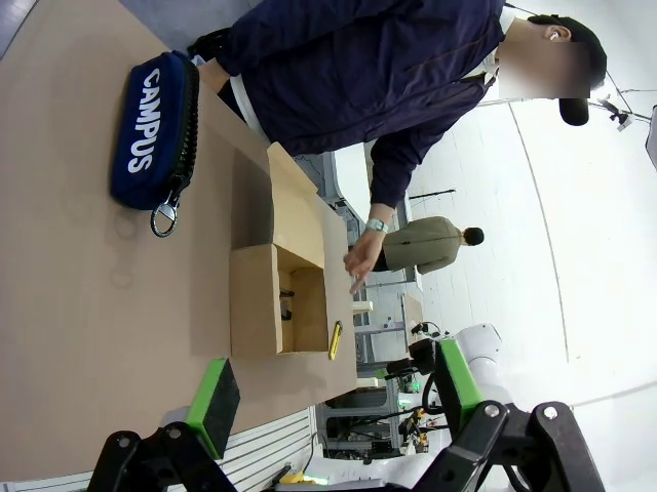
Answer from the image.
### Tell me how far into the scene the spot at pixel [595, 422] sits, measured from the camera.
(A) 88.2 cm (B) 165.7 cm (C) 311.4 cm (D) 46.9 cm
(C)

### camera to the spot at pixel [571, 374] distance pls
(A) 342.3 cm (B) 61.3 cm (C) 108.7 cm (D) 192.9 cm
(A)

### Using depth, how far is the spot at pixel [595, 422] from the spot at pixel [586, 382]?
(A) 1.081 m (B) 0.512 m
(B)

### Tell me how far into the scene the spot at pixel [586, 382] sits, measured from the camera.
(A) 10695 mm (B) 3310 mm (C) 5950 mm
(B)

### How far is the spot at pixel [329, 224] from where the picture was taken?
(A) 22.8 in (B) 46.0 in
(B)

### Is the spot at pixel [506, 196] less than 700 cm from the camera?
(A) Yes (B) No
(A)

